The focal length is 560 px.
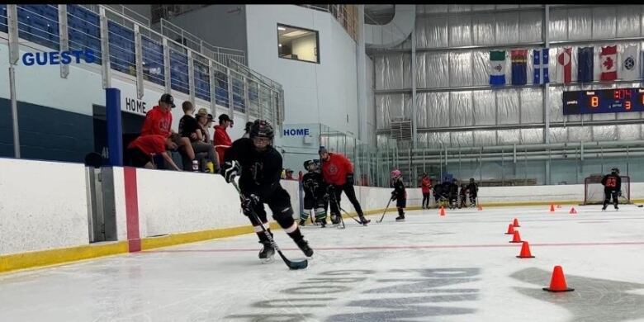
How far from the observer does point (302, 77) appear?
21609 mm

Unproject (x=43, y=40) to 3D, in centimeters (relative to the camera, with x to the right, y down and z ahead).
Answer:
(-403, -175, 807)

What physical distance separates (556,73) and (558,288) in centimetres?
2844

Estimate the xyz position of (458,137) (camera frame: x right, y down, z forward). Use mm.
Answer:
(7506, -1293, 30656)

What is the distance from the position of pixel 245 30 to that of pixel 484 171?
15.7 metres

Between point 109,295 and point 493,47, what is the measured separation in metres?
29.4

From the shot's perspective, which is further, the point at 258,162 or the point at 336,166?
the point at 336,166

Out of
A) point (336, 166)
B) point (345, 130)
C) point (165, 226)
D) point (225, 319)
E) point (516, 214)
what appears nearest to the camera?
point (225, 319)

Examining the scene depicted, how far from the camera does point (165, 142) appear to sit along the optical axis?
27.3ft

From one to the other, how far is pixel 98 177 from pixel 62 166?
62cm

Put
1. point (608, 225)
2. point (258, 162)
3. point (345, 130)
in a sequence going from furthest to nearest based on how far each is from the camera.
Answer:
point (345, 130)
point (608, 225)
point (258, 162)

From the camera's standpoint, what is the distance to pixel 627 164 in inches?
1123

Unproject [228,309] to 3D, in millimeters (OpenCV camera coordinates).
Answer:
(-506, 800, 3012)

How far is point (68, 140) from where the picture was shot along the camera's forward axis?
8656mm

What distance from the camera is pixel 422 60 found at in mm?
30750

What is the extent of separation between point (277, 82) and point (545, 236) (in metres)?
14.7

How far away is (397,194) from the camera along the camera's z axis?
12922 mm

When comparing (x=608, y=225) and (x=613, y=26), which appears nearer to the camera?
(x=608, y=225)

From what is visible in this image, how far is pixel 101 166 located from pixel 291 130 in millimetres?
12635

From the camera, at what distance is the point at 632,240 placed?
6.54 meters

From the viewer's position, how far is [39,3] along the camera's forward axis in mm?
1664

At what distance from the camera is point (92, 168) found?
6414 mm

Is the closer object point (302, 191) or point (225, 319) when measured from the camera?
point (225, 319)
